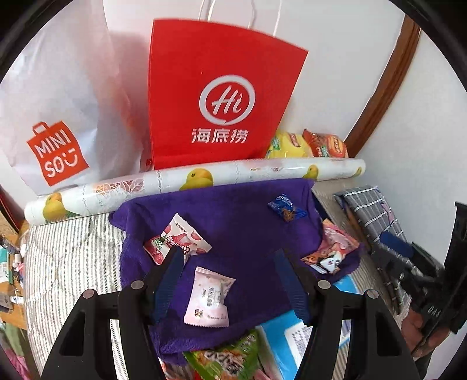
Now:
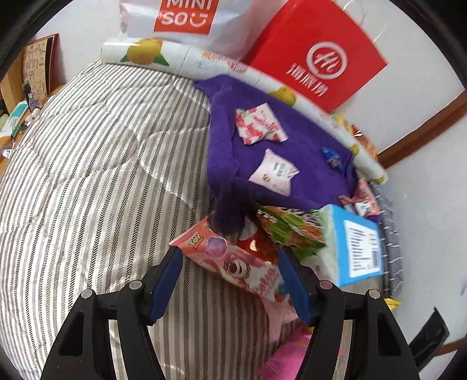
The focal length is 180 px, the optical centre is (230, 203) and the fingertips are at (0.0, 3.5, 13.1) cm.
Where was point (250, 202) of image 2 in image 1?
[183, 353]
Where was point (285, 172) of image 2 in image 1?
[215, 298]
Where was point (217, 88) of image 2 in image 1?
[125, 221]
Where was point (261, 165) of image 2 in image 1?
[191, 298]
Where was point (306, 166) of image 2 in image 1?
[250, 251]
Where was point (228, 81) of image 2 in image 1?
[131, 208]
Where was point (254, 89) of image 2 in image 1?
[162, 195]
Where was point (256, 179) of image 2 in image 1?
[190, 319]
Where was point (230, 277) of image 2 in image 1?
out of view
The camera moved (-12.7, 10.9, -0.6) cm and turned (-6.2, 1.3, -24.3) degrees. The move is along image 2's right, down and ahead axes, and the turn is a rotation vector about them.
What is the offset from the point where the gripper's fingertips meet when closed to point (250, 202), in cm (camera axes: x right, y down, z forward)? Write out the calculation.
Same point in image 1: (183, 353)
Lens distortion: too large to triangulate
Depth: about 15.4 cm
Right of the camera = (x - centre x) * depth / focal length = (250 - 230) * 15.4 / 180 = 1.7 cm
Down from the camera = (y - centre y) * depth / focal length = (202 - 203) * 15.4 / 180 = -0.1 cm
From the fingertips = (right, down, depth) - fingertips = (1.7, -0.1, 15.4) - (0.0, 3.5, 13.1) = (1.7, -3.6, 2.3) cm
Between the fingers? no
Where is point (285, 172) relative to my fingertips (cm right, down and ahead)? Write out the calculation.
Same point in image 1: (215, 298)
Lens distortion: too large to triangulate
Depth: about 20.4 cm
Right of the camera: about 6.6 cm
Down from the camera: about -3.6 cm
From the fingertips = (right, down, depth) - fingertips = (6.6, -3.6, 20.4) - (0.0, 3.5, 13.1) = (6.6, -7.1, 7.3) cm
Between the fingers? no
